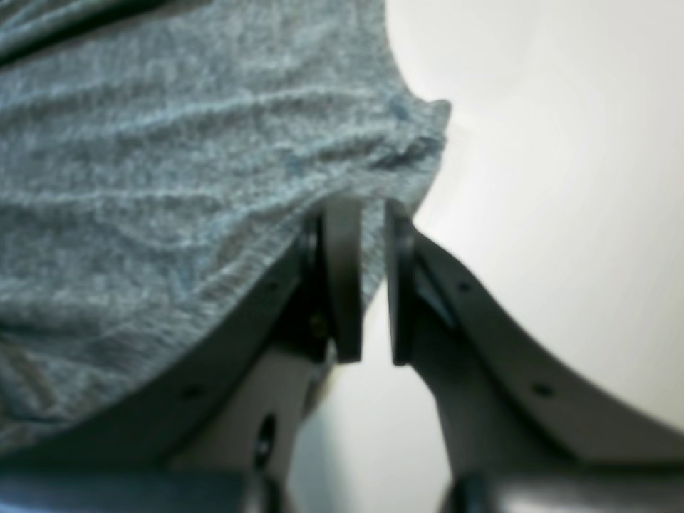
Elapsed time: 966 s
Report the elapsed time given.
966 s
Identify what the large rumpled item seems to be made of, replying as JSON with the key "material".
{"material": "fabric"}
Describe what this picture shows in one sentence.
A rumpled grey-blue cloth, possibly a garment, lies on a plain pale surface, with the dark fingers of a gripper reaching in from the bottom.
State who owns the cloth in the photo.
Can't tell from the photo.
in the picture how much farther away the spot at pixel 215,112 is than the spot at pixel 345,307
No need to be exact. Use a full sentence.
The spot at pixel 215,112 is more remote from the camera than the spot at pixel 345,307 by 112 mm.
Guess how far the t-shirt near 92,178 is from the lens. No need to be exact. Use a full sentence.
The estimated depth of the t-shirt near 92,178 from the camera is 201 mm.
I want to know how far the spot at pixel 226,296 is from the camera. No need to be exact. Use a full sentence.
The camera sees the spot at pixel 226,296 at a depth of 186 mm.
